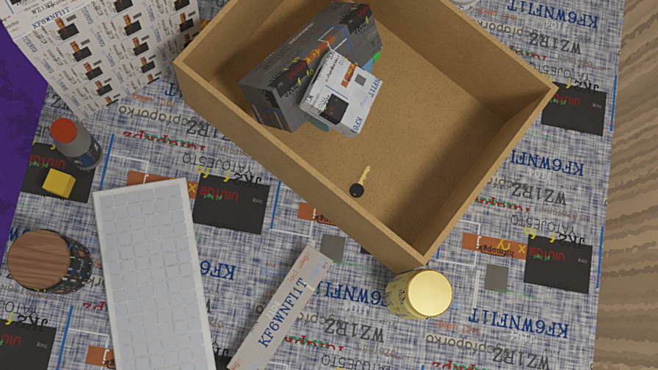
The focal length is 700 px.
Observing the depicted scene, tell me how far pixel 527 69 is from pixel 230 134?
0.415 metres

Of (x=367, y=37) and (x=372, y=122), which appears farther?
(x=372, y=122)

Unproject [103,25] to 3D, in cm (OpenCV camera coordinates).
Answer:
(-25.6, -18.2, 80.0)

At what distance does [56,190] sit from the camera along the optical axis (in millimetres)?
964

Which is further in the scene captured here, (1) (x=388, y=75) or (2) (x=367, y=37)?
(1) (x=388, y=75)

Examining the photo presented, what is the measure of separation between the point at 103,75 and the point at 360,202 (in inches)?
15.72

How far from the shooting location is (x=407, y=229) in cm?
103.8

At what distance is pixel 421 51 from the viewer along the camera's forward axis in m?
1.077

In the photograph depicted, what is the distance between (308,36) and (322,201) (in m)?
0.226

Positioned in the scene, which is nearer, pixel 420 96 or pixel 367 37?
pixel 367 37

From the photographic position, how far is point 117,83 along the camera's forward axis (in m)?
0.969

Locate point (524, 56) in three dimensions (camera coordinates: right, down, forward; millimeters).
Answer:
(310, -204, 1115)

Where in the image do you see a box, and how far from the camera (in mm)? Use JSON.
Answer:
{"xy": [302, 59], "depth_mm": 914}

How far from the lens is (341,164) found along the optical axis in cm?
104.4

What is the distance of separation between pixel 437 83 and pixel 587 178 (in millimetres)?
275

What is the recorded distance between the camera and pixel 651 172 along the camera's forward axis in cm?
97.2

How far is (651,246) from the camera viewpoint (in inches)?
36.99

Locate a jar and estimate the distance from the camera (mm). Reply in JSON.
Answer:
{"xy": [49, 262], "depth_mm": 845}

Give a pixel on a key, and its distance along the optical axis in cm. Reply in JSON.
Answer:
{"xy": [358, 186], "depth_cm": 103.8}

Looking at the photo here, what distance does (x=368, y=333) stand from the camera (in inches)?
39.60

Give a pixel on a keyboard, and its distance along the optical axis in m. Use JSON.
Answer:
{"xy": [153, 277], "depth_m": 0.972}
